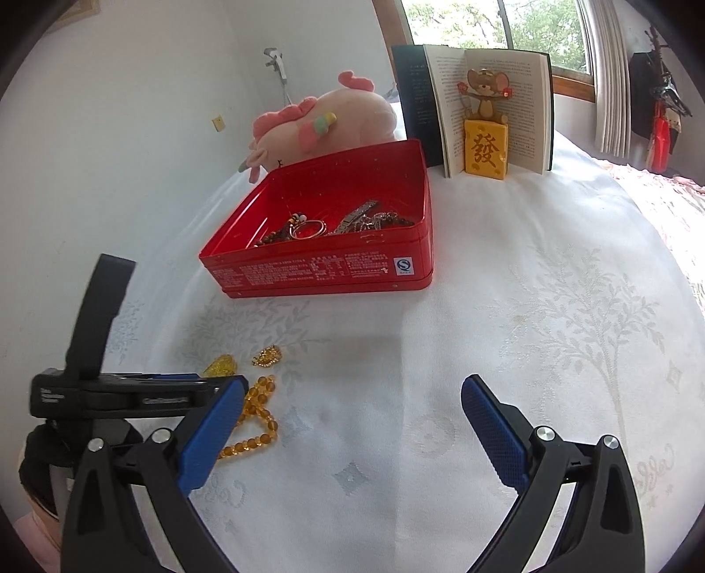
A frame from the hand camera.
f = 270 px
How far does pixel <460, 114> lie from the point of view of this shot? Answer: 31.3 cm
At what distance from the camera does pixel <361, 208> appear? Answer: 34.1 cm
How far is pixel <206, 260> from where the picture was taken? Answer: 26.5 cm
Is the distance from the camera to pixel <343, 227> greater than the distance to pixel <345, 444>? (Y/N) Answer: Y
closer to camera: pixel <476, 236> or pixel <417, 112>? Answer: pixel <476, 236>
